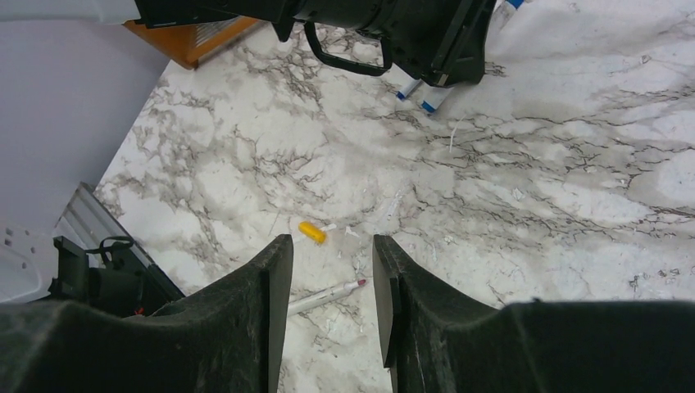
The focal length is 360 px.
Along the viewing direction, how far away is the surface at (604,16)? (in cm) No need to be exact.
30 cm

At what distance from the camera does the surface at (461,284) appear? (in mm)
297 mm

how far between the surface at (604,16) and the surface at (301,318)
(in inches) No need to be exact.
15 in

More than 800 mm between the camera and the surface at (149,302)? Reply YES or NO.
NO

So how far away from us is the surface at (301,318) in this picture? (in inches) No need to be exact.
14 in

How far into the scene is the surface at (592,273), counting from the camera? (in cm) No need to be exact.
26 cm

